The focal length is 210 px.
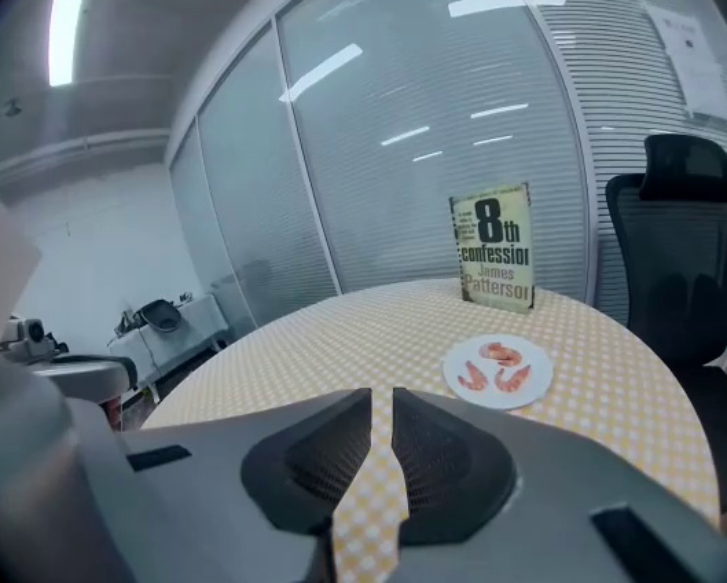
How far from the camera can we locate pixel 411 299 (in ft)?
1.943

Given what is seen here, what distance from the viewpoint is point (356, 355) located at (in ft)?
1.319

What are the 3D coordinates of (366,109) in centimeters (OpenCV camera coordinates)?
(-0.3, -71.5, 65.4)

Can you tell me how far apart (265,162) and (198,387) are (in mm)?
1123

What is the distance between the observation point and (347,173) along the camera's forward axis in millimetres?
809

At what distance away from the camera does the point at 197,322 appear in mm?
1978

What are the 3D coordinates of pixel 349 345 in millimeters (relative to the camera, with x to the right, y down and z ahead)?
(-31, 118, 445)

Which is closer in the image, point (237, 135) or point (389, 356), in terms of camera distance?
point (389, 356)

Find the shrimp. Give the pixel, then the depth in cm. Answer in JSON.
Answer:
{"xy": [500, 349], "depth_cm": 27.7}

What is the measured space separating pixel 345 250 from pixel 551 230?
839 millimetres

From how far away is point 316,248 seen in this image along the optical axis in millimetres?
1048

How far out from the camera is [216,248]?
5.391 ft

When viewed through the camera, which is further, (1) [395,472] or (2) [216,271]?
(2) [216,271]

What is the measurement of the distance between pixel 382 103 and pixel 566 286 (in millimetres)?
962

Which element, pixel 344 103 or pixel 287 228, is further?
pixel 287 228

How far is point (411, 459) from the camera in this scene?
0.267 feet

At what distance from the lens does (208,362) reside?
21.32 inches

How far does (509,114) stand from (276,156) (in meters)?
1.067
